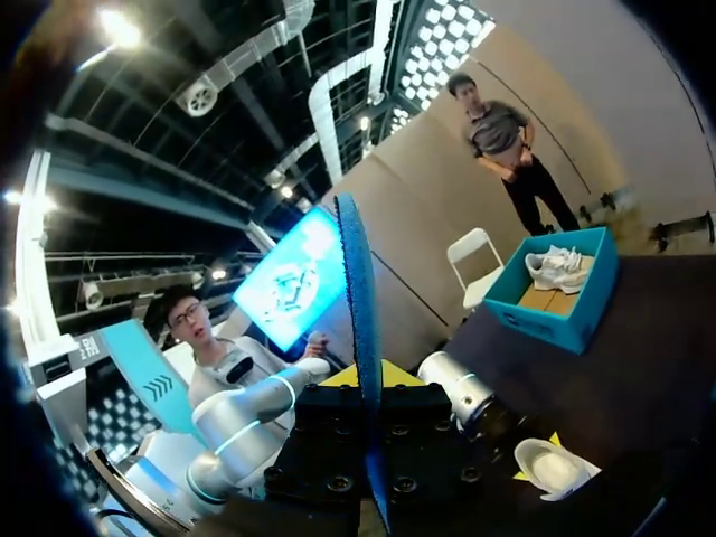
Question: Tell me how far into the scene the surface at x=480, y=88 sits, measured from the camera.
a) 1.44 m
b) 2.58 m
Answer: a

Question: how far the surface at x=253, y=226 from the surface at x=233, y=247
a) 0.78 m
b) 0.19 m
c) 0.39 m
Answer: a

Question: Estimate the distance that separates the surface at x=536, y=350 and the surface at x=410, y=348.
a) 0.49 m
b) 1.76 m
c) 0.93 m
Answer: b

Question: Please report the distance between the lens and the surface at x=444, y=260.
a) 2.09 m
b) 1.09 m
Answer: a

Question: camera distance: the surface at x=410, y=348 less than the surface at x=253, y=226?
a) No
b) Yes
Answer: b

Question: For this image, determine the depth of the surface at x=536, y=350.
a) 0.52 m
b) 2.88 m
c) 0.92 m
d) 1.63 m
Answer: a

